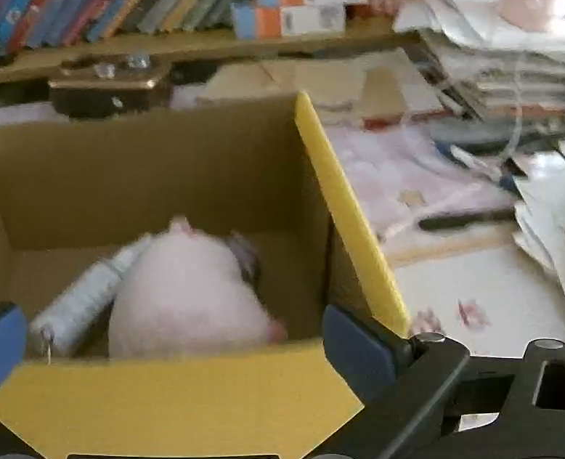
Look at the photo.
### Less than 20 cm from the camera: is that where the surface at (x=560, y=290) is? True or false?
false

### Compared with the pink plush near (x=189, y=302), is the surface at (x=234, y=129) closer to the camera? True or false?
false

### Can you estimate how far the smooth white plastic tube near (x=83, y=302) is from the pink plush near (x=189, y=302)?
about 103 mm

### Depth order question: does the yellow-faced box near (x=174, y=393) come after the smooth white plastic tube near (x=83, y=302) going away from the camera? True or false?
false

